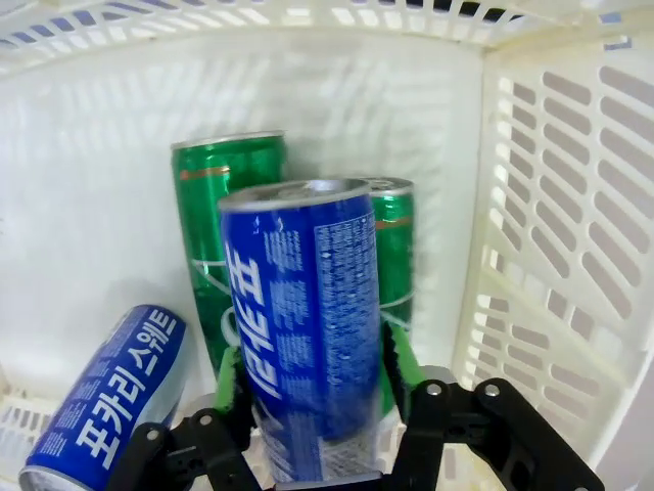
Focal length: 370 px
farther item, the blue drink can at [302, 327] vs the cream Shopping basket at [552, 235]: The cream Shopping basket.
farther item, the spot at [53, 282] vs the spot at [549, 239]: The spot at [53, 282].
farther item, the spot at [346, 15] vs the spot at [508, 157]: The spot at [508, 157].
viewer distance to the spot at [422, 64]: 16.9 cm.
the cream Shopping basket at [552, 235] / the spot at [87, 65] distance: 24.8 cm.
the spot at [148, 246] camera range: 18.8 cm.
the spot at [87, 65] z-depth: 14.8 cm.
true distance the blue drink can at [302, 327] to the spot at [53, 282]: 19.0 cm.
